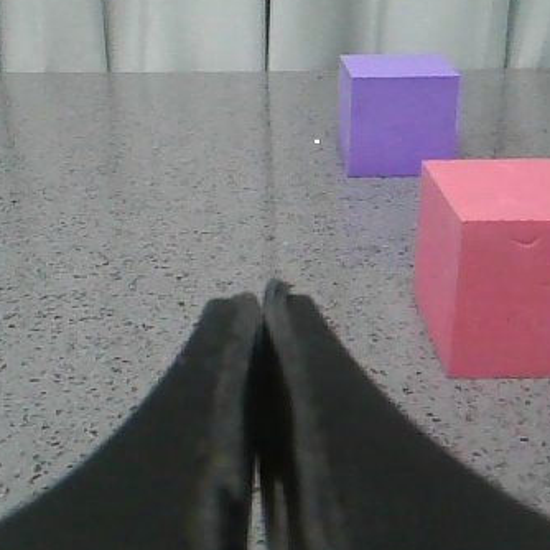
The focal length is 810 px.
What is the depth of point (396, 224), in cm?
40.4
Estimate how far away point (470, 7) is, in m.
0.70
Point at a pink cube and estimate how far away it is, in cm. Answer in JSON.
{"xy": [526, 249], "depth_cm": 26.6}
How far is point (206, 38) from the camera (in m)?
0.71
